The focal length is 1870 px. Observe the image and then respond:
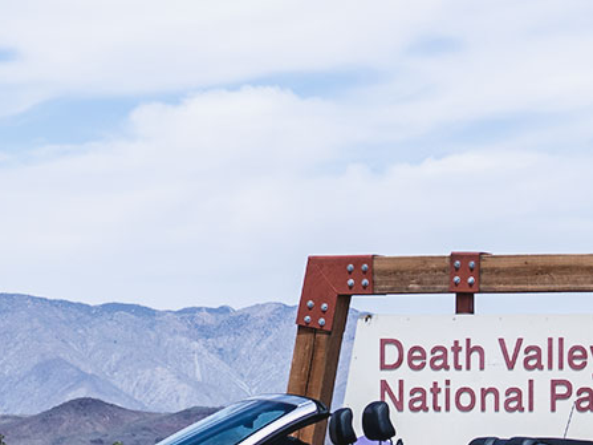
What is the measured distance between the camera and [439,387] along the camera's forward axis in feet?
46.6

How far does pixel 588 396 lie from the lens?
13.8 meters

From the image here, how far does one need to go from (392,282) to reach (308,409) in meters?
3.91

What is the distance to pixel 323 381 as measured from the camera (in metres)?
14.7

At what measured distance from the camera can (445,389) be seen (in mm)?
14184

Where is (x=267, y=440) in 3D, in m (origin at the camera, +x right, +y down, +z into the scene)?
(-0.16, 1.22, 10.51)

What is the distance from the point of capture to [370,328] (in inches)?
568

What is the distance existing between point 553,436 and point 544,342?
73 centimetres

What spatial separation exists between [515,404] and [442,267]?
1208 millimetres

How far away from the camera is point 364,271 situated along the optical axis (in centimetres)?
1458

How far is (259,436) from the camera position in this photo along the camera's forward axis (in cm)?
1050

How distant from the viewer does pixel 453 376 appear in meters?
14.2

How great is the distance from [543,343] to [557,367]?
212 millimetres

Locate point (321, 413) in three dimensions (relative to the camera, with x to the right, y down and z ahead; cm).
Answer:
(15, 110, 1074)

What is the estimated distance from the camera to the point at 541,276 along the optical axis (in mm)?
14150

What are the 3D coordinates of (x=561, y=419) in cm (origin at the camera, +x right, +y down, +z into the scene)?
(197, 146, 1386)

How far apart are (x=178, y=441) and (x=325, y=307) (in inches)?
146
